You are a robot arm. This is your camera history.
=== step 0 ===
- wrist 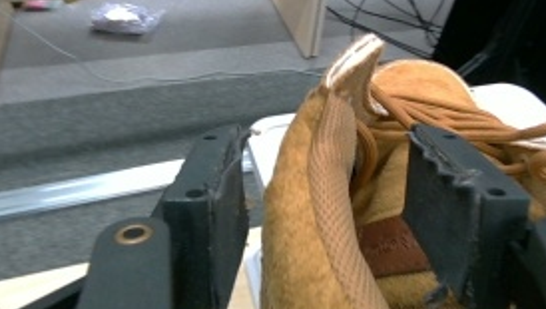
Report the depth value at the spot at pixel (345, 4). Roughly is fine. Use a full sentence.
Seen from the camera, the spot at pixel (345, 4) lies at a depth of 7 ft.

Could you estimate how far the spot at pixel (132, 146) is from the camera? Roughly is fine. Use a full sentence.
The camera depth at the spot at pixel (132, 146) is 5 ft.

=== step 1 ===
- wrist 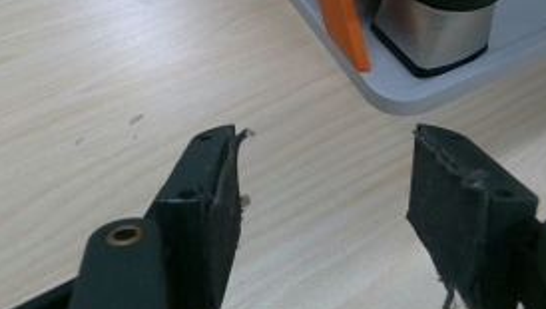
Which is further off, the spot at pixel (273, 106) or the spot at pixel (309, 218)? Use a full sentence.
Of the spot at pixel (273, 106) and the spot at pixel (309, 218), the one farther from the camera is the spot at pixel (273, 106).

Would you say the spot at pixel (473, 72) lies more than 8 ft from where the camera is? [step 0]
Nope

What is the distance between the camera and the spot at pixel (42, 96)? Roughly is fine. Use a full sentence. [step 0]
Along the camera's viewing axis, the spot at pixel (42, 96) is 5 ft out.

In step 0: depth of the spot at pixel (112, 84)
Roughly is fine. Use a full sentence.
The camera is separated from the spot at pixel (112, 84) by 5 ft.

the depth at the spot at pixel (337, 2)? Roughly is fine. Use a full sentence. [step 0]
Judging by eye, the spot at pixel (337, 2) is 7 ft from the camera.

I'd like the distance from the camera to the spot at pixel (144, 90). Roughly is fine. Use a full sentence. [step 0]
The distance from the camera to the spot at pixel (144, 90) is 5 ft.

